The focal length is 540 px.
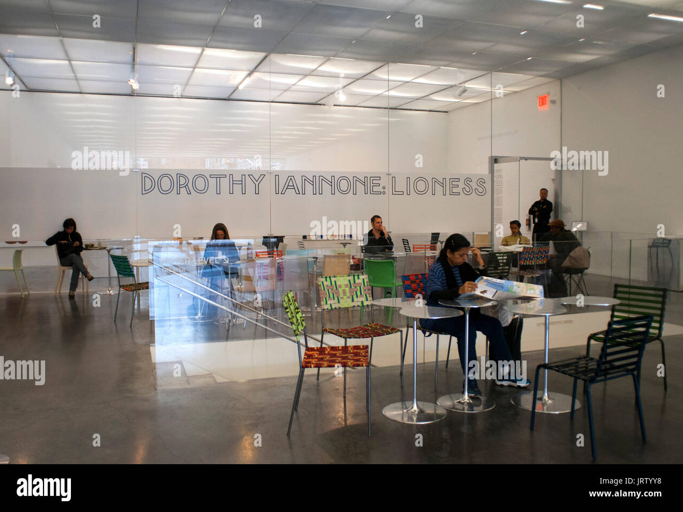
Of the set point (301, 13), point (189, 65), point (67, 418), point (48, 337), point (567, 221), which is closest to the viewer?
point (67, 418)

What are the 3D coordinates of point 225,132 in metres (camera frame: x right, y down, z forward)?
(-2.20, -2.35, 10.26)

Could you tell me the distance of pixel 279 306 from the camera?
552 cm

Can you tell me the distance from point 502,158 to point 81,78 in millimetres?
8498

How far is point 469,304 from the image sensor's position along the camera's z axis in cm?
374

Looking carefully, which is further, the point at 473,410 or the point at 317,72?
the point at 317,72

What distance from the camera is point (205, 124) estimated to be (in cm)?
1018

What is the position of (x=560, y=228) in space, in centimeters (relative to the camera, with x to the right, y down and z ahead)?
(336, -42, 830)

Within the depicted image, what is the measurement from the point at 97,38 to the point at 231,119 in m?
2.60

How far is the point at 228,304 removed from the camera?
199 inches

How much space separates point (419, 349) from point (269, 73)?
676 cm

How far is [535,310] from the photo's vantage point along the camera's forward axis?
11.9 feet

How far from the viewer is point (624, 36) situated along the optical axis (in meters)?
8.97

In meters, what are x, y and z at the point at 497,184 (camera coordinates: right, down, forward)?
(3.44, -1.58, 11.89)

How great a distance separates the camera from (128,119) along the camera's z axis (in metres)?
9.81

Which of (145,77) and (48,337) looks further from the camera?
(145,77)

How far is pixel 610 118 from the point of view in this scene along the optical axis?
34.8ft

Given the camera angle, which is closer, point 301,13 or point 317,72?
point 301,13

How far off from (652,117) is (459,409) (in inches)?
331

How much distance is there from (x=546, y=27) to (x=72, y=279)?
8848 mm

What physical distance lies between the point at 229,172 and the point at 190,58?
209 cm

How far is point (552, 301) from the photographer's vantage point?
400 centimetres
